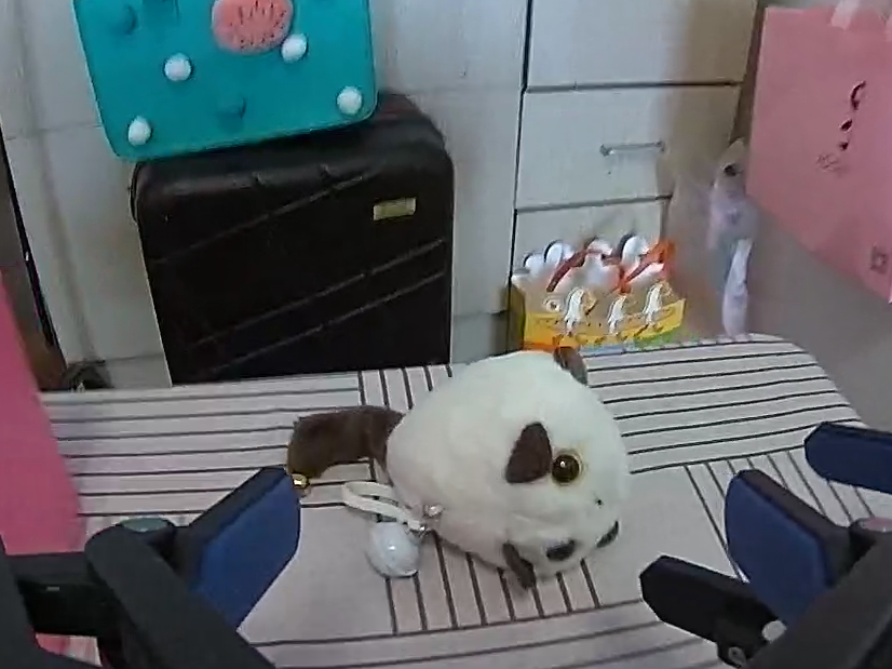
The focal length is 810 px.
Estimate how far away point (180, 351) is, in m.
0.872
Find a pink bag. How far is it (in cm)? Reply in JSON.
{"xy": [856, 103], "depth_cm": 79.3}
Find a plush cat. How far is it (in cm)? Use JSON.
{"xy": [509, 458], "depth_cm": 23.8}
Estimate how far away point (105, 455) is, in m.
0.301
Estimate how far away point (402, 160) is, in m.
0.854
